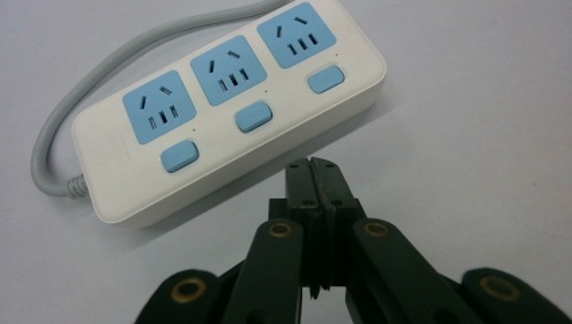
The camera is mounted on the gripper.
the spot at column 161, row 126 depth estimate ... 15.4cm
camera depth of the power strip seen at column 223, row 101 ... 15.4cm
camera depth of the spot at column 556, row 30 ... 18.0cm
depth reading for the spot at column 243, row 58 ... 16.0cm
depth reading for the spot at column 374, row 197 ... 16.1cm
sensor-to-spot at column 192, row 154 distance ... 14.4cm
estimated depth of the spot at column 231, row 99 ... 15.4cm
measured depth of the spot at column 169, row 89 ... 16.0cm
